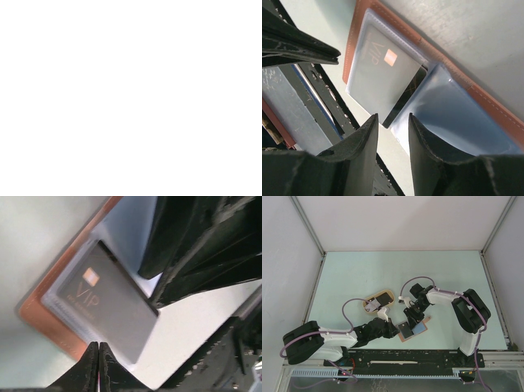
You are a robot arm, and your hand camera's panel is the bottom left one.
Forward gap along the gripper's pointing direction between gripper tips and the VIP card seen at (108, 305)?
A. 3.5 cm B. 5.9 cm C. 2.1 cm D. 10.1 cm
A
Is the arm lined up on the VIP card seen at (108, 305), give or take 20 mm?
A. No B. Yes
B
